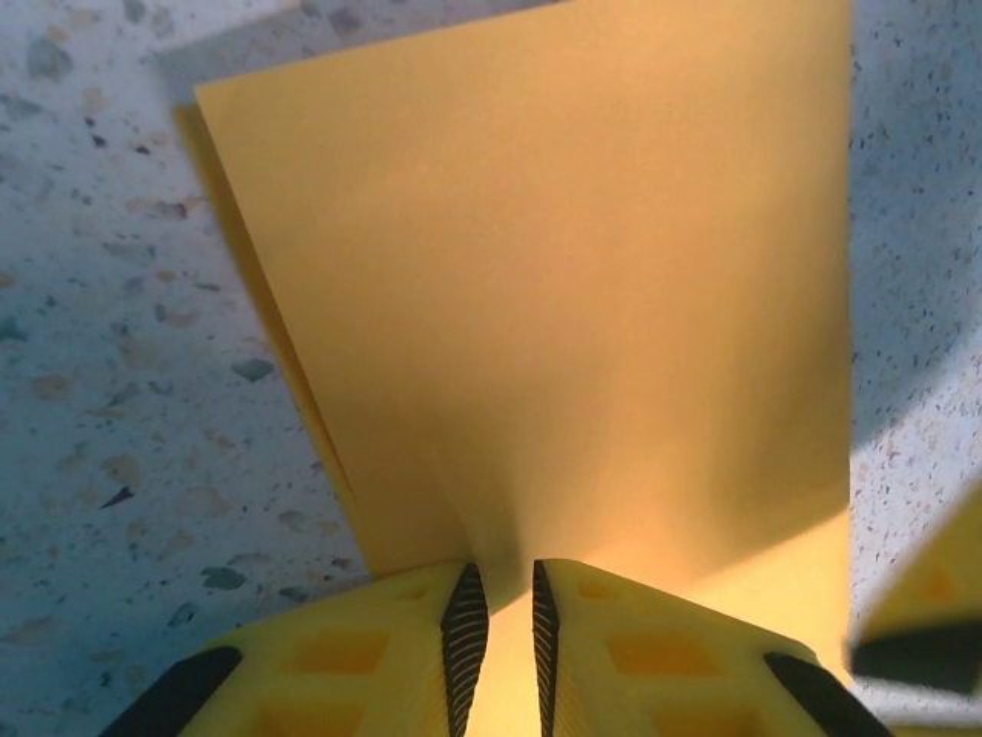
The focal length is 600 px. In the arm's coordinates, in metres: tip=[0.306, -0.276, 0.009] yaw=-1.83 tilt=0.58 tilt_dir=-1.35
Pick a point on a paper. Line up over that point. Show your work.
Paper: pixel (583, 306)
Spot straight below the gripper: (494, 582)
Offset right in the image ≈ 0.015 m
Offset up in the image ≈ 0.042 m
Image right, in the arm's axes = (cos(yaw), sin(yaw)) = (cos(-1.83), sin(-1.83)) = (-0.256, -0.967)
Image up, in the arm's axes = (-sin(yaw), cos(yaw)) = (0.967, -0.256)
Move = offset right × image right + offset up × image up = 0.015 × (-0.256, -0.967) + 0.042 × (0.967, -0.256) = (0.037, -0.025) m
Target = tip + move = (0.306, -0.276) + (0.037, -0.025) = (0.343, -0.301) m
Length of the move = √(0.037² + (-0.025)²) = 0.045 m
Lined up before the move (within 0.02 m)? 0.045 ≥ 0.02, so no
